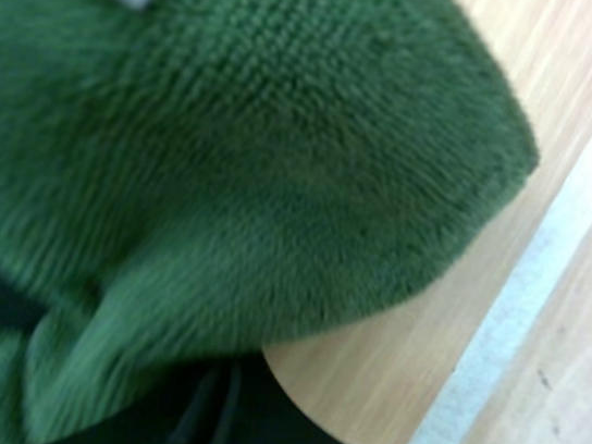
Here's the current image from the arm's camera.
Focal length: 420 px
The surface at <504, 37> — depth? 14.2 cm
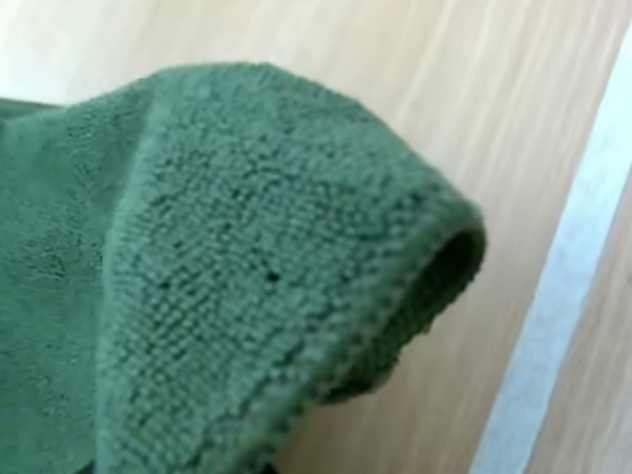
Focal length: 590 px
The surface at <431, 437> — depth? 15.5 cm
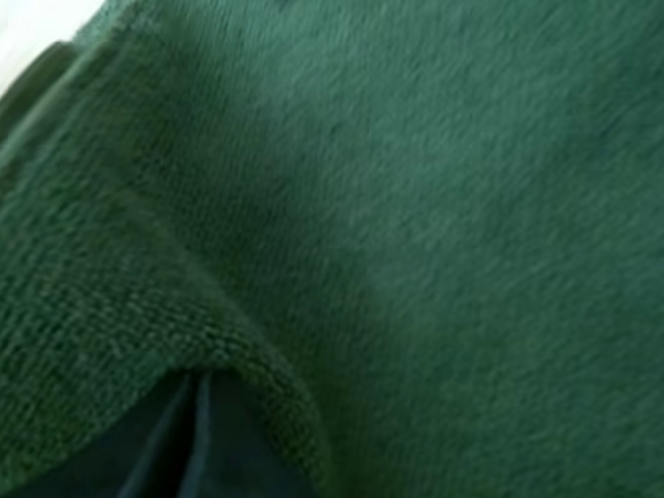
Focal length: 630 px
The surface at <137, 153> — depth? 13.7 cm
